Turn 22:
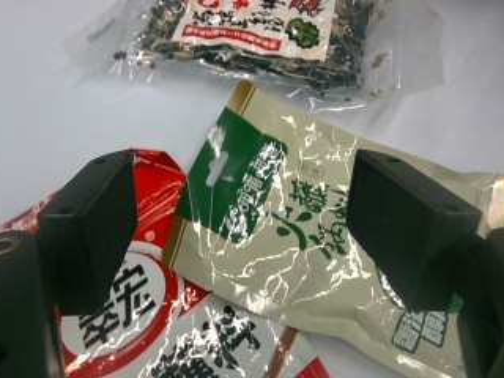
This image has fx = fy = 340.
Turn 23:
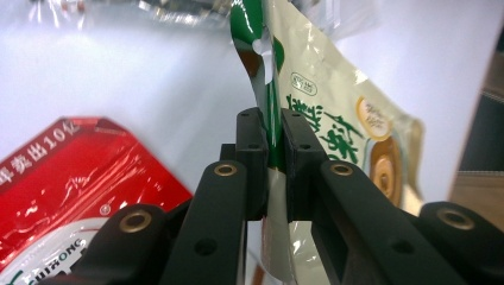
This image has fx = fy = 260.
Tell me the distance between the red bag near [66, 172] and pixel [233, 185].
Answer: The vector from the red bag near [66, 172] to pixel [233, 185] has a length of 119 millimeters.
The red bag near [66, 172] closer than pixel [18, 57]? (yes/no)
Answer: Yes.
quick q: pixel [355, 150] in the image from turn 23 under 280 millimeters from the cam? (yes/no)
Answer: Yes.
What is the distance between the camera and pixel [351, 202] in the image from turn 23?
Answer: From the look of it, pixel [351, 202] in the image from turn 23 is 64 millimeters from the camera.
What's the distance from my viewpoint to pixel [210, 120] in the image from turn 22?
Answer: The z-distance from the camera to pixel [210, 120] in the image from turn 22 is 245 millimeters.
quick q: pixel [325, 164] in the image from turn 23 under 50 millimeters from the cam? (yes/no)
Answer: No.
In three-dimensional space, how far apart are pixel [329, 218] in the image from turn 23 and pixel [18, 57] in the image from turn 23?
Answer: Pixel [329, 218] in the image from turn 23 and pixel [18, 57] in the image from turn 23 sit about 215 millimeters from each other.
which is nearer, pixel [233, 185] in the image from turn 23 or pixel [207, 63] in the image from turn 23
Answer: Between pixel [233, 185] in the image from turn 23 and pixel [207, 63] in the image from turn 23, the one that comes first in depth is pixel [233, 185] in the image from turn 23.
